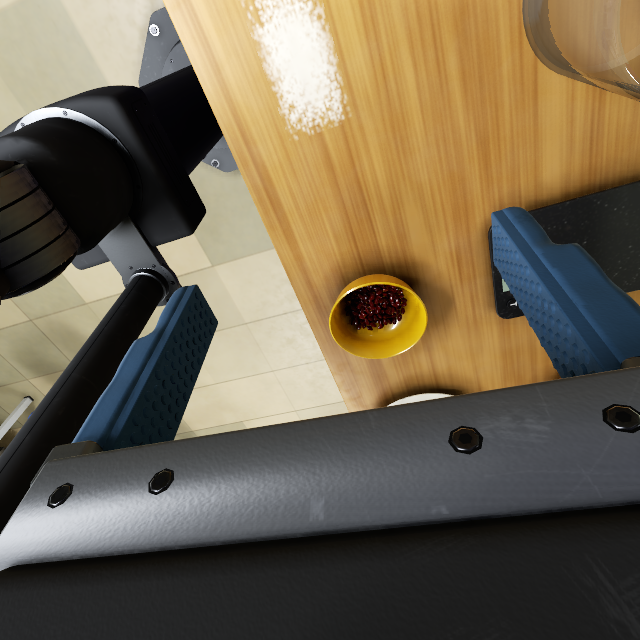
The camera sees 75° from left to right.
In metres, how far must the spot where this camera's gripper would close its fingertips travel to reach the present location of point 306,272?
0.46

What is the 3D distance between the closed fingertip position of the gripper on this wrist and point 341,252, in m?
0.45

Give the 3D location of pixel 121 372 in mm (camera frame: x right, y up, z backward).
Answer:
(-60, -16, -124)

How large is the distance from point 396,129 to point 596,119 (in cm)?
22.7

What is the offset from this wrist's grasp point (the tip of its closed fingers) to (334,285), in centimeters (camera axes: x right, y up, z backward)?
(1.5, 3.5, -47.3)

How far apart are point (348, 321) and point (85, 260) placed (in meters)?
0.43

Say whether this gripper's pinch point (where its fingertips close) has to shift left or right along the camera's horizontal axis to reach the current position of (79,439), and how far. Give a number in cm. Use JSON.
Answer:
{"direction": "left", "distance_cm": 6.9}

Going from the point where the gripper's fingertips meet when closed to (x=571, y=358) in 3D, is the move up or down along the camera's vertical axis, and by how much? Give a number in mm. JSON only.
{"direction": "down", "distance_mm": 26}

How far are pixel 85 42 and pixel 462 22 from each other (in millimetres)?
1232

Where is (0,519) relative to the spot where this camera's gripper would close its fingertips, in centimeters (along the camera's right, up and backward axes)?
(-27.7, -18.6, -19.5)

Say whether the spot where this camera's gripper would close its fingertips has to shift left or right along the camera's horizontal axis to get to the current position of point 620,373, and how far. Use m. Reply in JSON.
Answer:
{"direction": "right", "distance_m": 0.037}

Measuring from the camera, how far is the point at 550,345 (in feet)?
0.34

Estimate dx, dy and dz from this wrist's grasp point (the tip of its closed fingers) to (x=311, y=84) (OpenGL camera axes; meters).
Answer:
(-0.017, 0.246, -0.309)

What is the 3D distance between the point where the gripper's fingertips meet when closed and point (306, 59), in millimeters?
397

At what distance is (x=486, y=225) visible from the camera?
0.56 m

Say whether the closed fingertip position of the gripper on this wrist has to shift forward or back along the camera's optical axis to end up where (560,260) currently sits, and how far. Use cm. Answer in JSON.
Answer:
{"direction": "back", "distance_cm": 4.8}

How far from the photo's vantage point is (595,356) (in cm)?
8.1

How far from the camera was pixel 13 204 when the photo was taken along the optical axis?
1.292 feet

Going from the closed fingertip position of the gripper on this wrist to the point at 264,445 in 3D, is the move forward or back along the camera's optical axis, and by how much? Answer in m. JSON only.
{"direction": "back", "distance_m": 0.083}

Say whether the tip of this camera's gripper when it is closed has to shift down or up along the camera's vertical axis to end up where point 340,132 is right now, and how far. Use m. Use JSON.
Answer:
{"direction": "up", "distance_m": 0.206}
